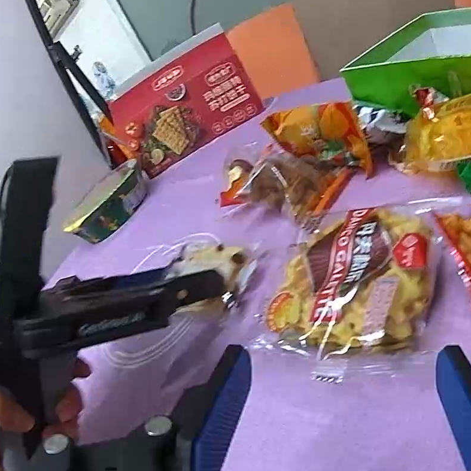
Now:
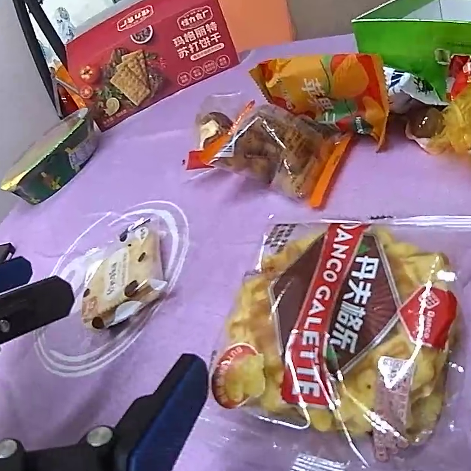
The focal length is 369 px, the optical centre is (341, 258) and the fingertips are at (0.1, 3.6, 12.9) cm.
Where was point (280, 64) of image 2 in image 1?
[283, 116]
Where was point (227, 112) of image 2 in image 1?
[248, 158]
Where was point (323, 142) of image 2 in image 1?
[320, 177]
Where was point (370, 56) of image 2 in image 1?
[345, 103]
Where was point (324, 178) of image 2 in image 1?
[321, 206]
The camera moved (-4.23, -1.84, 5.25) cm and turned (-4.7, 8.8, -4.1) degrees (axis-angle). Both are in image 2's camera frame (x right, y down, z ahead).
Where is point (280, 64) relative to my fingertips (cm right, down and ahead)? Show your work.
In image 1: (283, 116)
Lens distortion: large, but it has little effect on this depth
With the camera's turn undone = (283, 116) rotated by (4.7, -8.8, 4.1) degrees = (232, 68)
Parallax in x = 232 - 280 = -48 px
Pixels from centre = 232 - 341 = -109 px
Depth = (focal length * move right - pixels from centre * move ahead) / parallax = (369 * (-4.23) - (-109) * 5.25) / (-48) = (-1560.87 - (-572.25)) / (-48) = -988.62 / (-48) = 20.6 cm
Right of the camera ≈ -3.8 cm
Down from the camera ≈ -12.1 cm
From the fingertips = (right, down, depth) - fingertips = (-3.8, -12.1, 20.6) - (0.1, 3.6, 12.9) = (-3.9, -15.7, 7.7) cm
If I closed now, would that point be between the fingertips? no
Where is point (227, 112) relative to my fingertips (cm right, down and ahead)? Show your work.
In image 1: (248, 158)
Lens distortion: too large to triangulate
Depth ≈ 24.1 cm
Right of the camera ≈ -8.2 cm
Down from the camera ≈ -10.5 cm
From the fingertips = (right, down, depth) - fingertips = (-8.2, -10.5, 24.1) - (0.1, 3.6, 12.9) = (-8.3, -14.1, 11.2) cm
If I closed now, would that point be between the fingertips? no
